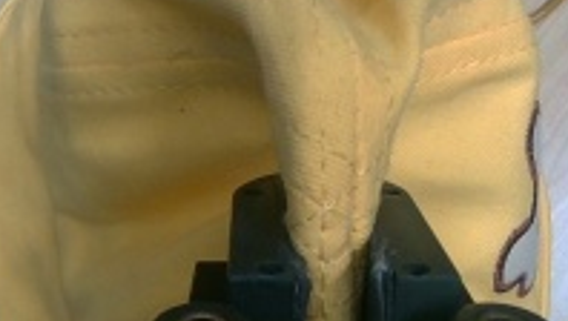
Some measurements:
The spot at pixel (162, 41) has a depth from the camera of 127 millimeters.
In camera coordinates, the spot at pixel (348, 133) has a depth of 90 millimeters.
The depth at the spot at pixel (159, 90) is 135 millimeters.
